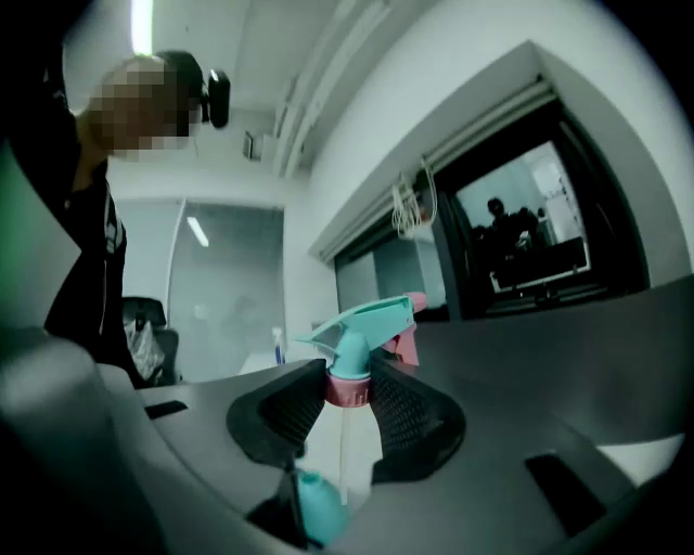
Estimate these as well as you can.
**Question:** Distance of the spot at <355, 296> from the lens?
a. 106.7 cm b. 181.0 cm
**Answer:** b

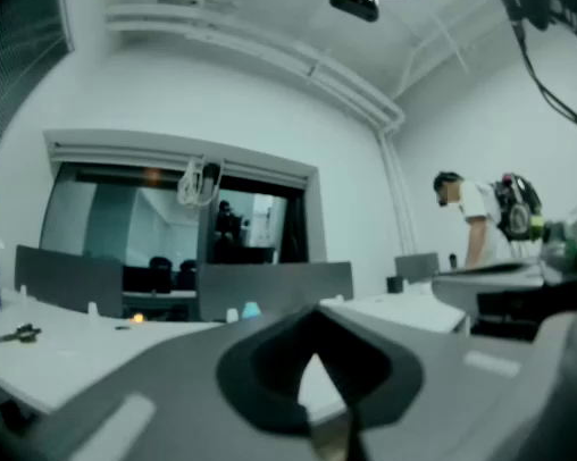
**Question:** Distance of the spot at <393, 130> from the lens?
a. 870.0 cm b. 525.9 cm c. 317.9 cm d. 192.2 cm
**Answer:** d

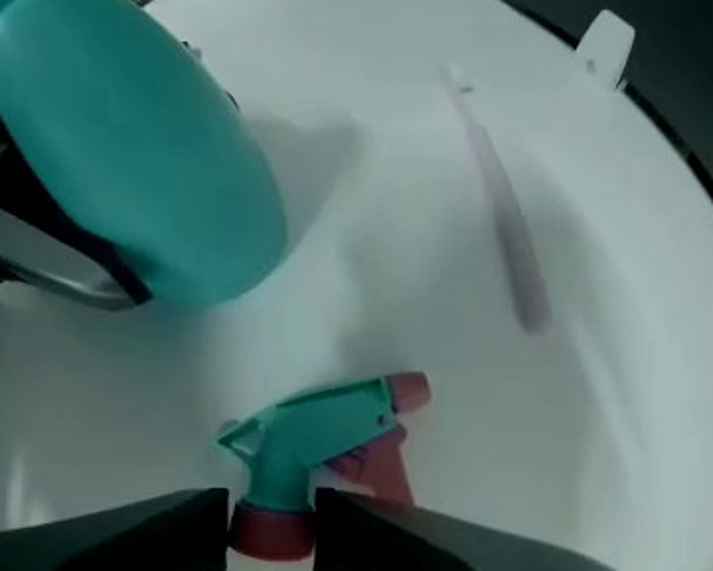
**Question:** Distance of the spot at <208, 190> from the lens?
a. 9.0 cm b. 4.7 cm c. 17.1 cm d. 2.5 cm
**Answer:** a

